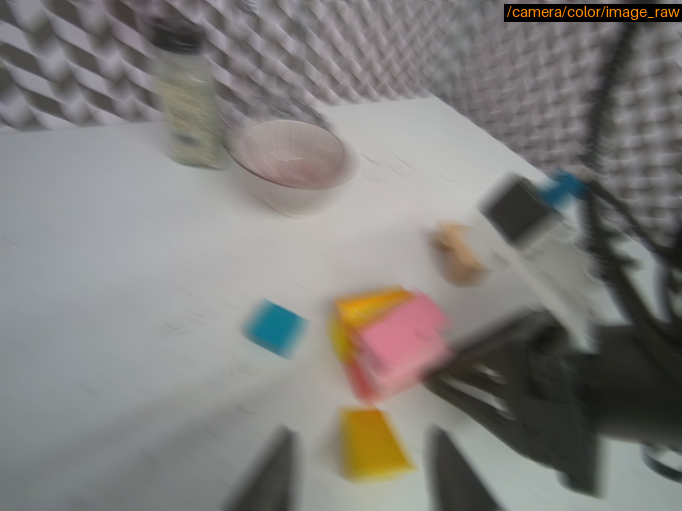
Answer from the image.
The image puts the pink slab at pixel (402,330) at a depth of 18.2 centimetres.
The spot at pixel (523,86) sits 57.1 centimetres from the camera.
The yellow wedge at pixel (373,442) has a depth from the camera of 16.3 centimetres.
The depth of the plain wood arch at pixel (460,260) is 28.3 centimetres.
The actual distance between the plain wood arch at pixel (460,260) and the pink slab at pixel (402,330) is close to 13.6 centimetres.
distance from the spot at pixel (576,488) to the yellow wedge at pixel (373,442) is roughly 10.5 centimetres
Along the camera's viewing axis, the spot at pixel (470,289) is 29.5 centimetres out.
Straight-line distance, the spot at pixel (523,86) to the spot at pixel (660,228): 34.1 centimetres.
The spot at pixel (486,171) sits 47.7 centimetres from the camera.
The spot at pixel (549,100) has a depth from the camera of 54.0 centimetres.
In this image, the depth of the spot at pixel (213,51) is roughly 42.0 centimetres.
